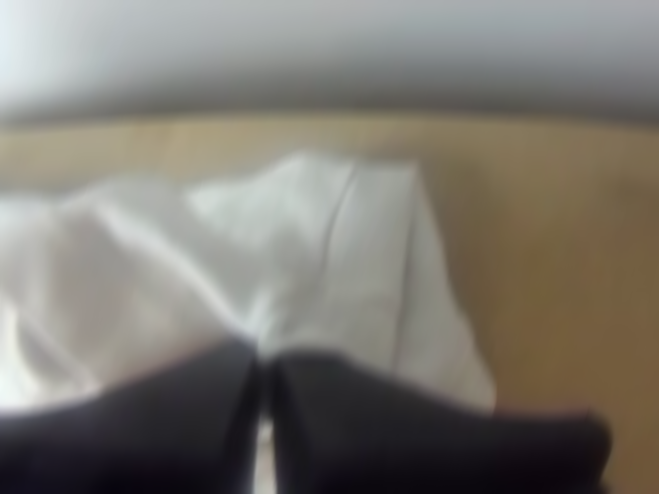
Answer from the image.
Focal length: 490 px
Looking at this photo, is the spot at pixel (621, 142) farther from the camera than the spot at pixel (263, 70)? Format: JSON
{"result": false}
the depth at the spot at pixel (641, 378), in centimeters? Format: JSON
{"result_cm": 16.8}
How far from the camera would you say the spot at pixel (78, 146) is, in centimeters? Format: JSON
{"result_cm": 34.1}
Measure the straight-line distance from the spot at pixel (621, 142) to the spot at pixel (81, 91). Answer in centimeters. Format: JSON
{"result_cm": 57.0}
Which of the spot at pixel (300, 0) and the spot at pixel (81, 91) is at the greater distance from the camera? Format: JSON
{"result": "spot at pixel (81, 91)"}
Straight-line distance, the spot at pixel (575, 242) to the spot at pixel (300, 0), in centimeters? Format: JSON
{"result_cm": 26.9}
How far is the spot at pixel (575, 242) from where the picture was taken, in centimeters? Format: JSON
{"result_cm": 20.3}
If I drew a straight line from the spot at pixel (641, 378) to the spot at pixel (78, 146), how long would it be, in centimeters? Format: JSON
{"result_cm": 39.3}
